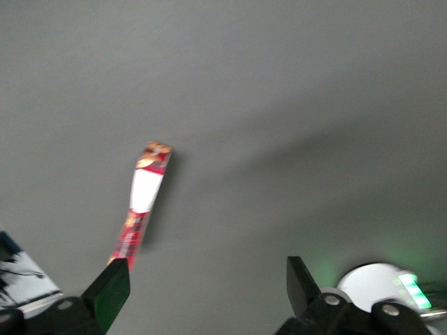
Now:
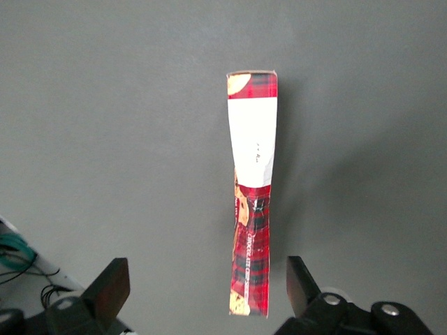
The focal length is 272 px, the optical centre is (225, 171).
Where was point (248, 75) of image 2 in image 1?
[152, 161]
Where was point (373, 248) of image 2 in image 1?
[203, 248]
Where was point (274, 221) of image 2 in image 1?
[153, 221]
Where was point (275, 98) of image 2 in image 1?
[162, 174]
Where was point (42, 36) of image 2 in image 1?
[28, 68]
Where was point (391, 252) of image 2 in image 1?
[211, 251]
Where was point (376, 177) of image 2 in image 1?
[212, 214]
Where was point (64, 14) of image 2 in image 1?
[50, 63]
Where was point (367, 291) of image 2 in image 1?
[195, 269]
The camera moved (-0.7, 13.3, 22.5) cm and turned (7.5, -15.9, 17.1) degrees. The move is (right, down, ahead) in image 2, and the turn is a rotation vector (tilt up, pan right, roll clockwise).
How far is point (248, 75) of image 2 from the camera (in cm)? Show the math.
Match in image 1: (152, 161)
Lens distortion: small
With the camera's turn undone = (152, 161) rotated by (-7.5, 15.9, -17.1) degrees = (233, 206)
Parallax in y = 206 - 75 = 131 px
Pixels from centre = 206 - 171 = 35 px
Depth = (focal length * move down - pixels from centre * move ahead) / parallax = (272 * 13.3 - 35 * 22.5) / 131 = (3617.6 - 787.5) / 131 = 2830.1 / 131 = 21.6 cm
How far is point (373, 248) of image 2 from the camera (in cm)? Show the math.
Match in image 1: (203, 248)
Lens distortion: small
With the camera's turn undone = (203, 248) rotated by (-7.5, 15.9, -17.1) degrees = (310, 282)
Parallax in x = 310 - 373 = -63 px
Pixels from centre = 310 - 225 = 85 px
Depth = (focal length * move right - pixels from centre * move ahead) / parallax = (272 * (-0.7) - 85 * 22.5) / (-63) = (-190.4 - 1912.5) / (-63) = -2102.9 / (-63) = 33.4 cm
